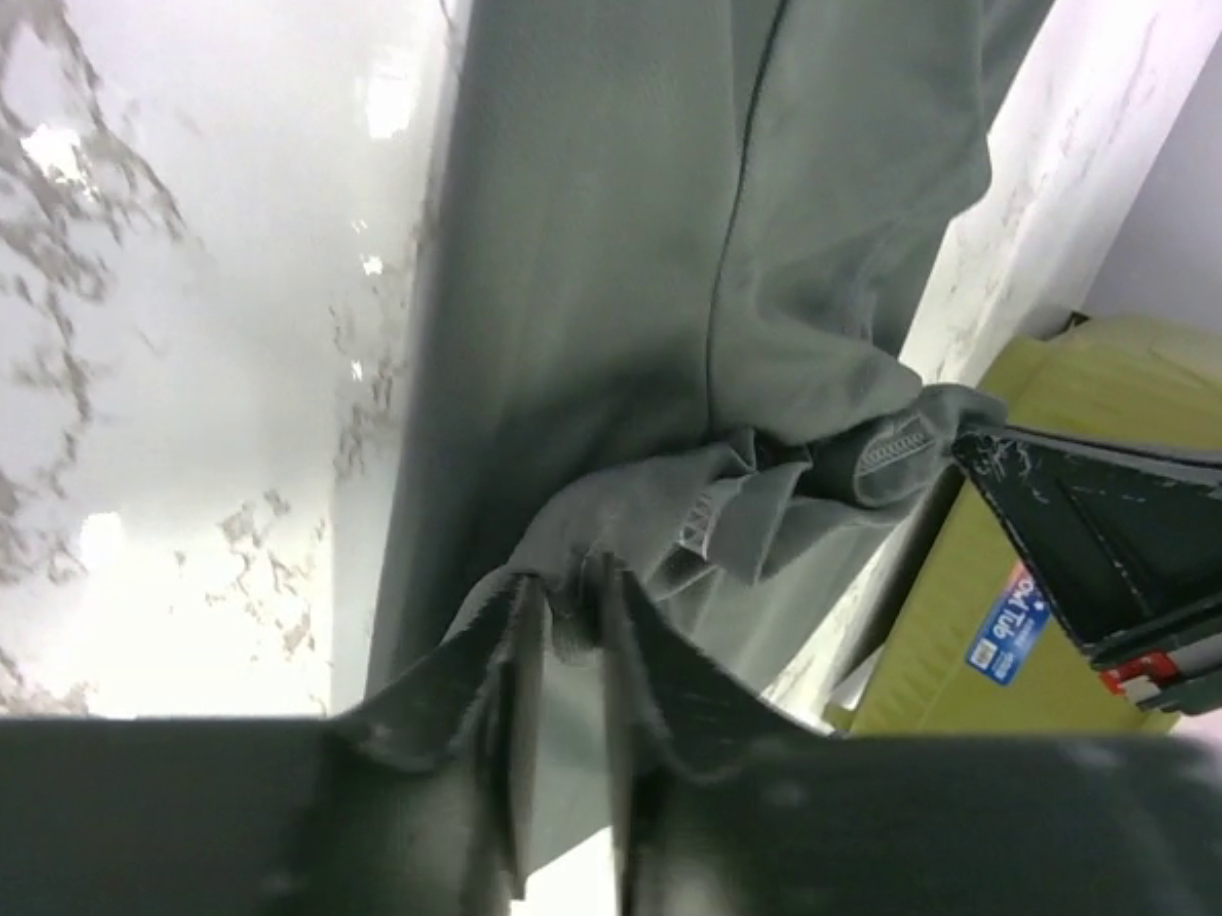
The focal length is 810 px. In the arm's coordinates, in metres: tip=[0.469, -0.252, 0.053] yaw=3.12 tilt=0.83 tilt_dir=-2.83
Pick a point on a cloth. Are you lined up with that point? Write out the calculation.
Cloth: at (709, 173)
Where the gripper would land, going straight down: (555, 562)
Offset right in the image ~ 0.066 m
Offset up in the image ~ 0.053 m
Image right, in the arm's axes = (cos(yaw), sin(yaw)) = (cos(3.12), sin(3.12)) = (-1.000, 0.022)
Image up, in the arm's axes = (-sin(yaw), cos(yaw)) = (-0.022, -1.000)
Move = offset right * image right + offset up * image up = 0.066 * (-1.000, 0.022) + 0.053 * (-0.022, -1.000) = (-0.067, -0.052) m
Target = tip + move = (0.469, -0.252) + (-0.067, -0.052) = (0.402, -0.304) m
Length of the move = sqrt((-0.067)**2 + (-0.052)**2) = 0.085 m
Lined up (within 0.02 m)? 0.085 >= 0.02, so no
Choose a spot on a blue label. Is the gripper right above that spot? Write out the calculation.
Blue label: at (1009, 631)
Where the gripper would land, going straight down: (555, 562)
Offset right in the image ~ 0.335 m
Offset up in the image ~ -0.257 m
Image right, in the arm's axes = (cos(yaw), sin(yaw)) = (cos(3.12), sin(3.12)) = (-1.000, 0.022)
Image up, in the arm's axes = (-sin(yaw), cos(yaw)) = (-0.022, -1.000)
Move = offset right * image right + offset up * image up = 0.335 * (-1.000, 0.022) + (-0.257) * (-0.022, -1.000) = (-0.329, 0.264) m
Target = tip + move = (0.469, -0.252) + (-0.329, 0.264) = (0.140, 0.012) m
Length of the move = sqrt((-0.329)**2 + 0.264**2) = 0.422 m
Lined up (within 0.02 m)? 0.422 >= 0.02, so no
